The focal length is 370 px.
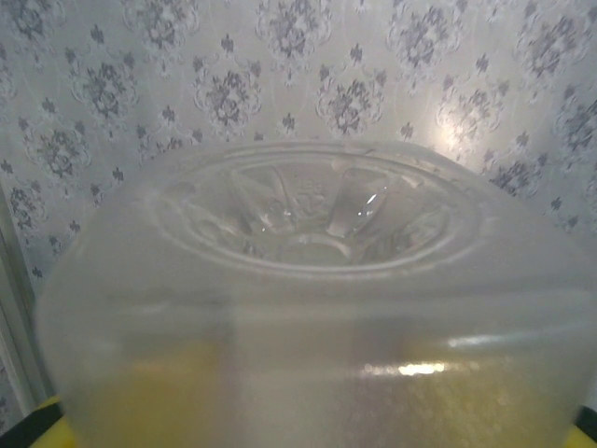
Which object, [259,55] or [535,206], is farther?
[535,206]

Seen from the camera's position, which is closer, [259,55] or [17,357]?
[259,55]

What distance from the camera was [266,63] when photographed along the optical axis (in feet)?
1.090

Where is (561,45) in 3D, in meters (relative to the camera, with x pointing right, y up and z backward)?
(0.231, 0.160, -0.324)

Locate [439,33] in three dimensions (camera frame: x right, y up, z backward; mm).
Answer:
(121, 169, -321)

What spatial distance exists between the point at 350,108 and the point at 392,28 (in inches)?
3.00

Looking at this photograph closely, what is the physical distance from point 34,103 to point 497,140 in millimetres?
453

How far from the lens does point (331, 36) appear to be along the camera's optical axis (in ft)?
1.058

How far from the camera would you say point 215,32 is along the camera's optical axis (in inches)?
12.65

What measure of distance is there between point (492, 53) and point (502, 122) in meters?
0.065

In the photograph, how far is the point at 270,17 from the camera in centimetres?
31.7

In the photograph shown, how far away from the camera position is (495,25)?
0.318 m

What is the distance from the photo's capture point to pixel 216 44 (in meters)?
0.326

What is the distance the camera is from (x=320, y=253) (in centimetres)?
17.8

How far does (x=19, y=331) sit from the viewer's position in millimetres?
431

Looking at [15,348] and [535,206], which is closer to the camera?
[535,206]

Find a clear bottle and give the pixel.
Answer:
(308, 281)

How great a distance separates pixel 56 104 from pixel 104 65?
0.064m
